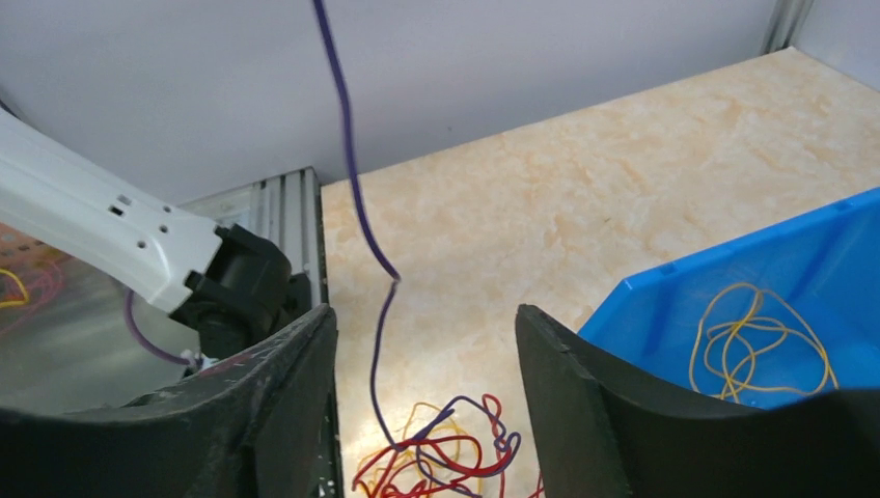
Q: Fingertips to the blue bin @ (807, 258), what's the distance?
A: Right now, the blue bin is 34.4 centimeters from the gripper tips.
